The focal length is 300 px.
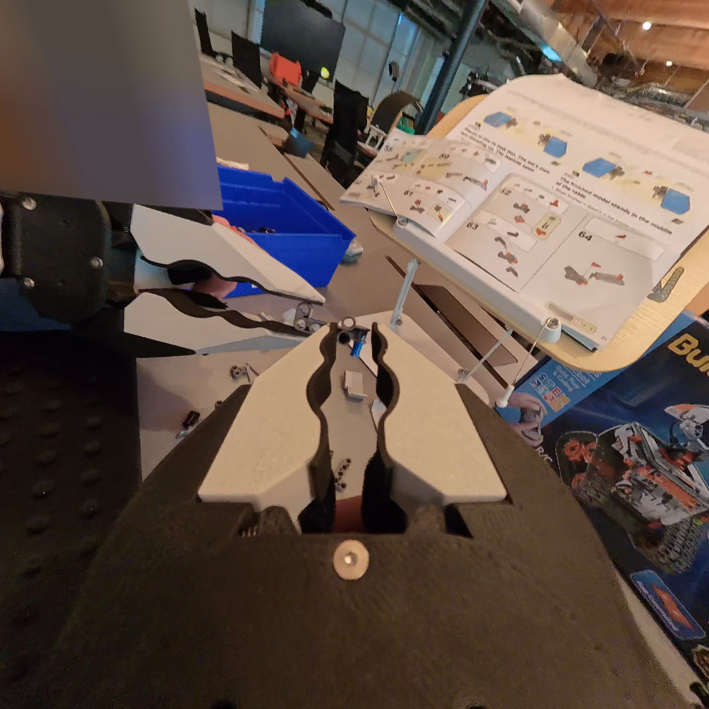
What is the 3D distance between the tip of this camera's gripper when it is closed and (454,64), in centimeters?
111.1

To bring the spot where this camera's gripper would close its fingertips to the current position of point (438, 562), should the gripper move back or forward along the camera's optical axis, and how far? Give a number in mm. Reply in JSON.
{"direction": "back", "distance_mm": 103}

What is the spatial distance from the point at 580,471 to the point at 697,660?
0.17 metres

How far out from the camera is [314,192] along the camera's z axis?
3.172ft

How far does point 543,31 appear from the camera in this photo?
445.3 cm

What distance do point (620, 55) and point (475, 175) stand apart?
7.63 meters

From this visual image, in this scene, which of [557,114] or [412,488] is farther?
[557,114]

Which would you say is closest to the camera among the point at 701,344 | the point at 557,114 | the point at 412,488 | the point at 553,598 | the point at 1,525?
the point at 553,598

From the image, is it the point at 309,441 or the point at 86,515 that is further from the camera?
the point at 86,515

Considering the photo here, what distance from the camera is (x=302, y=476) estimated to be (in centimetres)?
6.8

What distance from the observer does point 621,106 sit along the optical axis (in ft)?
1.18

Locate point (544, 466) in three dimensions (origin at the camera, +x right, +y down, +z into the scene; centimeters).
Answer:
(4.4, 2.6, 6.9)

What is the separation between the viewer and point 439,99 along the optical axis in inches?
35.61

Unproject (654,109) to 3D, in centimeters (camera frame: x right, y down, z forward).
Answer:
(463.8, -379.3, 459.8)

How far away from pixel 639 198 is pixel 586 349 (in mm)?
172

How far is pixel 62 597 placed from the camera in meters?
0.16

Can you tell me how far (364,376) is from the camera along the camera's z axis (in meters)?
0.40

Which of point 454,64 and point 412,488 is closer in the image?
point 412,488

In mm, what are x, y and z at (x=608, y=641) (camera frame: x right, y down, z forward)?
(37, 42, 44)

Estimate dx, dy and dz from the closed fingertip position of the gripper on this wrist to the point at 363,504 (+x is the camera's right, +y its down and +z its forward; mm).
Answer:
(8, 153, 122)

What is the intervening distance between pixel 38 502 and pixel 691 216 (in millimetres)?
583

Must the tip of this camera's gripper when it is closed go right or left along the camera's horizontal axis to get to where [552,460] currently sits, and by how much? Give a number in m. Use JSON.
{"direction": "right", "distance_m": 0.251}

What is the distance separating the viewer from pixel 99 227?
147 mm

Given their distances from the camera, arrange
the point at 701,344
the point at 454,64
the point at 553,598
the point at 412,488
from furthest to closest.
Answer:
the point at 454,64
the point at 701,344
the point at 412,488
the point at 553,598

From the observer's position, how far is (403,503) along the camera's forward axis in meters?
0.07

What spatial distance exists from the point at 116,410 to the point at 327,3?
297.63 inches

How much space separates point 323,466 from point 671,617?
17.44 inches
